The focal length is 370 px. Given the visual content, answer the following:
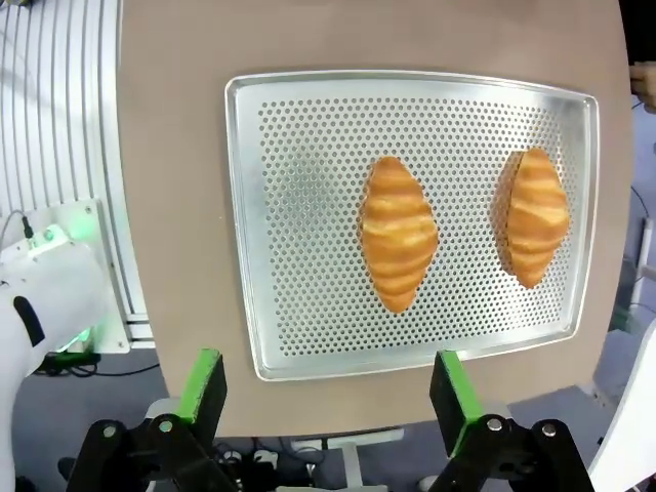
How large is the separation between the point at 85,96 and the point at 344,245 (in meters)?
0.422

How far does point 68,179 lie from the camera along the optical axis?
1.452ft

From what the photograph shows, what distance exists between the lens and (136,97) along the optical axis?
0.301m

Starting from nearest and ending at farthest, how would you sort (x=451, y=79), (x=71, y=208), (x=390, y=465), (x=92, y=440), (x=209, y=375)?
1. (x=92, y=440)
2. (x=209, y=375)
3. (x=451, y=79)
4. (x=71, y=208)
5. (x=390, y=465)

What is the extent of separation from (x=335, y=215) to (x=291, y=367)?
172 mm

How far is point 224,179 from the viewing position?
332 millimetres

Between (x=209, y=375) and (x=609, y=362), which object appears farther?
(x=609, y=362)

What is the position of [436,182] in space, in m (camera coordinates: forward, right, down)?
(0.347, 0.104, -0.068)

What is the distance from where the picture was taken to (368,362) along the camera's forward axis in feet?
1.295

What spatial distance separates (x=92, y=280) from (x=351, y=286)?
0.369 m

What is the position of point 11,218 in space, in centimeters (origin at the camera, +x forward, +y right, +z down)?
(44.0, -51.3, -5.5)

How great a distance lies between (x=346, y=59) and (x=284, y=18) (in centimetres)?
7.1

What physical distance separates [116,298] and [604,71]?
2.393ft

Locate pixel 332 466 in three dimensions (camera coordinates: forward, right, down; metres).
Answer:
(1.588, 0.018, 1.032)

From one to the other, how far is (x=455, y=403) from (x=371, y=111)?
28.3 centimetres

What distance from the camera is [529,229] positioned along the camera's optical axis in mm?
327

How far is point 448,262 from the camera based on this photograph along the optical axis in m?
0.372

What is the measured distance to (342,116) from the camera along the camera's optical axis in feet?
1.061

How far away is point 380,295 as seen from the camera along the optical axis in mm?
351

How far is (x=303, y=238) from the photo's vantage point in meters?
0.352

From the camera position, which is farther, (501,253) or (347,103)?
(501,253)

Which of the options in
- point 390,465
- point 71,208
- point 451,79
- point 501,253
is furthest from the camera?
point 390,465

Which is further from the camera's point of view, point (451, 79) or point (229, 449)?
point (229, 449)
